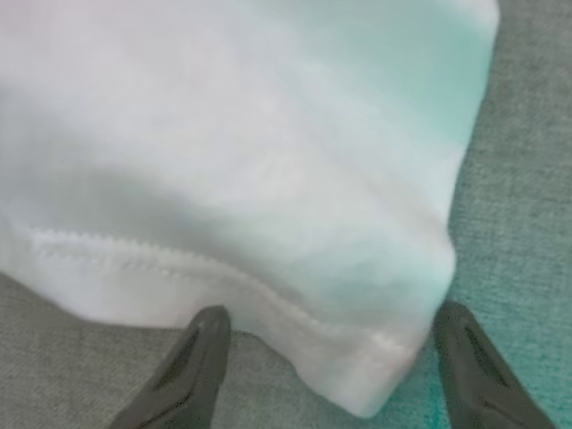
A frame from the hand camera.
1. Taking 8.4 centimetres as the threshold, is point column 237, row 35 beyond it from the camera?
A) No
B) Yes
B
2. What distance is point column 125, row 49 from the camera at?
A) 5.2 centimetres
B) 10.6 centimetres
B
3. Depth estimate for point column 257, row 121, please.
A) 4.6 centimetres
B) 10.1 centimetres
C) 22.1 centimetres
B
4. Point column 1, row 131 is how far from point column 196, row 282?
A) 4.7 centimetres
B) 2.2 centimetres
A
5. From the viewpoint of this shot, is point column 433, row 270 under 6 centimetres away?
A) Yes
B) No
B
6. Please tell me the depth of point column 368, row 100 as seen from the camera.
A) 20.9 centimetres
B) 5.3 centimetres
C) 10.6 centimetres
C
